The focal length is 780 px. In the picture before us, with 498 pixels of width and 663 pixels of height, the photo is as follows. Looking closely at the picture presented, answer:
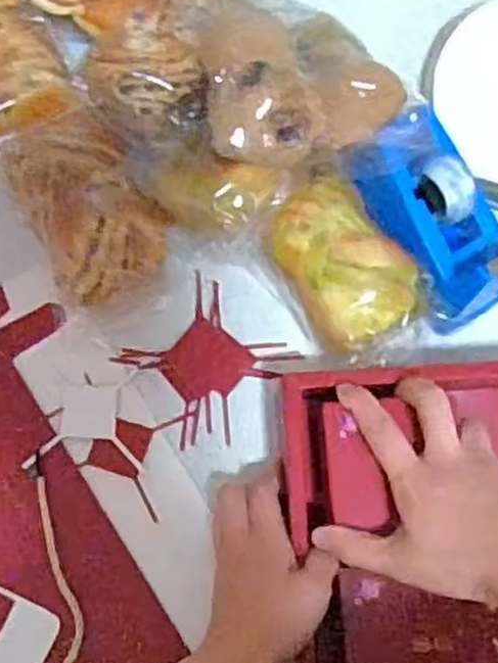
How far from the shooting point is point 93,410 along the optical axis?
546 millimetres

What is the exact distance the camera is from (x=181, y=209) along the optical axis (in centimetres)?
54.6

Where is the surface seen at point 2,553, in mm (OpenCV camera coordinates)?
(-169, 152, 509)

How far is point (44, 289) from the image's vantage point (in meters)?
0.575

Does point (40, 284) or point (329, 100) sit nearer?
point (329, 100)

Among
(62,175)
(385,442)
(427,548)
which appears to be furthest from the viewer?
(62,175)

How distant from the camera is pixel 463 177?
523mm

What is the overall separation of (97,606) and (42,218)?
10.50 inches

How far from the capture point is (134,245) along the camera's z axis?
1.748 ft

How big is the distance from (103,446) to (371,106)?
0.930ft

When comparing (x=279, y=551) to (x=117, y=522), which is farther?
(x=117, y=522)

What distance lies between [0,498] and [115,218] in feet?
0.683

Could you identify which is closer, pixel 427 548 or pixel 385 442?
pixel 427 548

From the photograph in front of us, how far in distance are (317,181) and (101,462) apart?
0.807 feet

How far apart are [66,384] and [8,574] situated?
139 millimetres

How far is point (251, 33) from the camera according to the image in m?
0.542

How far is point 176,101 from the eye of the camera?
1.816 feet

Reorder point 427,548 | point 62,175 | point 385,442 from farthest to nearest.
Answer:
point 62,175
point 385,442
point 427,548

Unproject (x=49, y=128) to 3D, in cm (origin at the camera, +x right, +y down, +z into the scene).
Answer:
(-14.0, -14.1, 55.5)

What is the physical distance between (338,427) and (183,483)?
0.396 feet

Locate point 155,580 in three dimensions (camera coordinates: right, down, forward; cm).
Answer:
(-6.3, 17.0, 51.4)

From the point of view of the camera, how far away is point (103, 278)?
1.729 ft

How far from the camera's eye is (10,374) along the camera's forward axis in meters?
0.548
